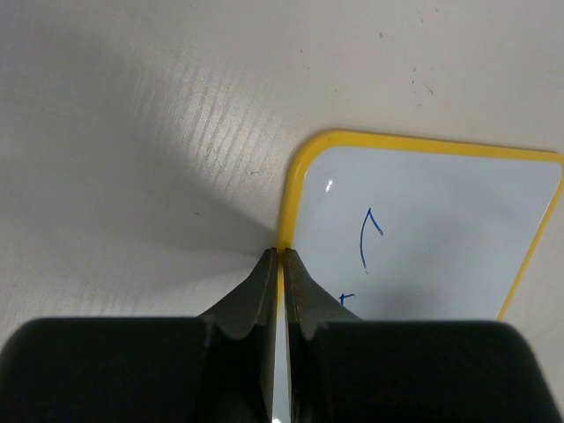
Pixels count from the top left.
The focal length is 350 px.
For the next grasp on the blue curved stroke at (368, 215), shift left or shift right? Right
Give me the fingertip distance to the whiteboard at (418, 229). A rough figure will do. 8 cm
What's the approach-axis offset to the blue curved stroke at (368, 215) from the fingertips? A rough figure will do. 2 cm
